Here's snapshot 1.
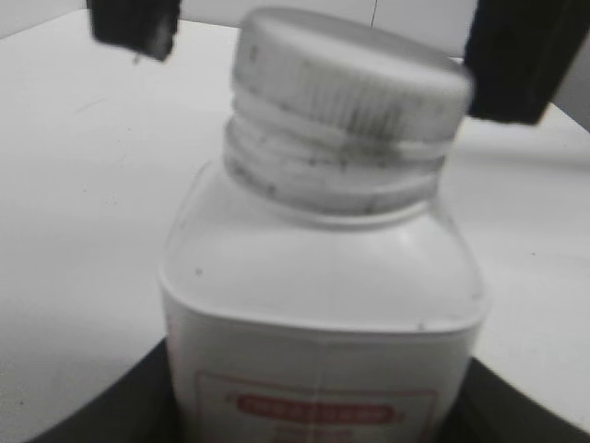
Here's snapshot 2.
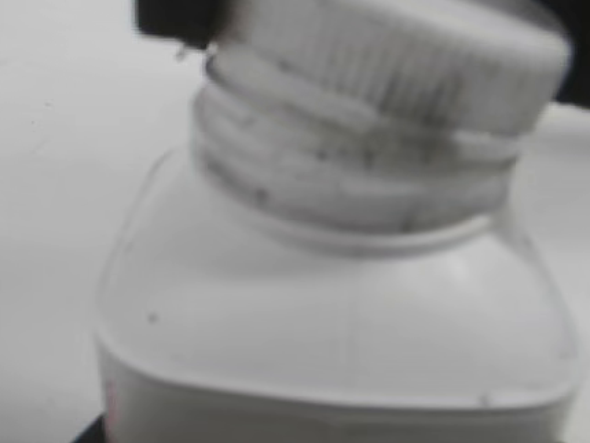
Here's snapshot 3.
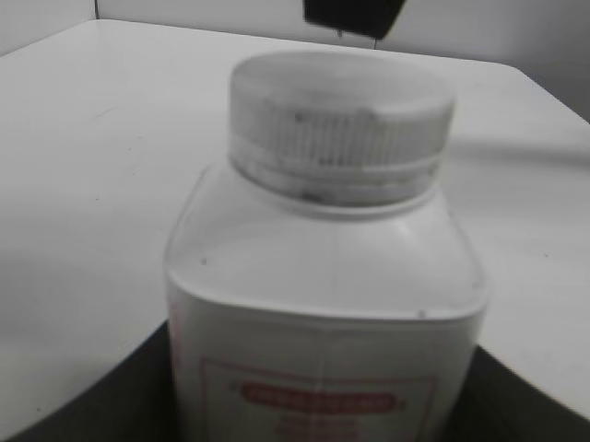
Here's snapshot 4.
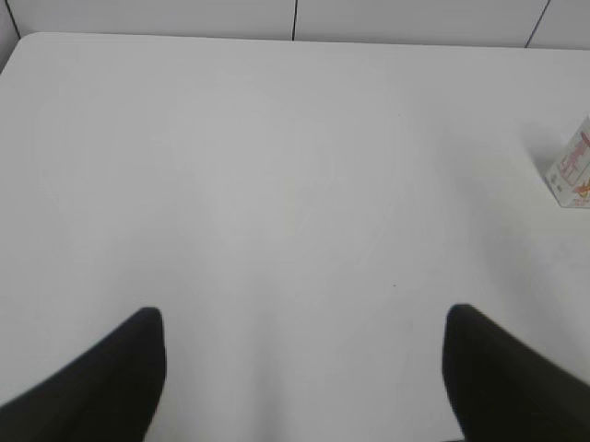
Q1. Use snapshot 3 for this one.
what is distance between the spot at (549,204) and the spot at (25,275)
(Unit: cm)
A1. 30.7 cm

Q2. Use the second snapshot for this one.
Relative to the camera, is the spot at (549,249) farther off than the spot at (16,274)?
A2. yep

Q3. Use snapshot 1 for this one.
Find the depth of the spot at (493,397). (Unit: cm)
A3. 7.9 cm

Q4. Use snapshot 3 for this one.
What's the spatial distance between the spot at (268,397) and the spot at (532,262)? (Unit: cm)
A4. 21.5 cm

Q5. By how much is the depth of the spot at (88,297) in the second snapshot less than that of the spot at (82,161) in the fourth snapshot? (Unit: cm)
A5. 26.4 cm

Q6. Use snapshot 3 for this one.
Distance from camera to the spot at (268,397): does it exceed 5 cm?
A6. yep

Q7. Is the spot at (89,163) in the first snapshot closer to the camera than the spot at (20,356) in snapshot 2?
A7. nope

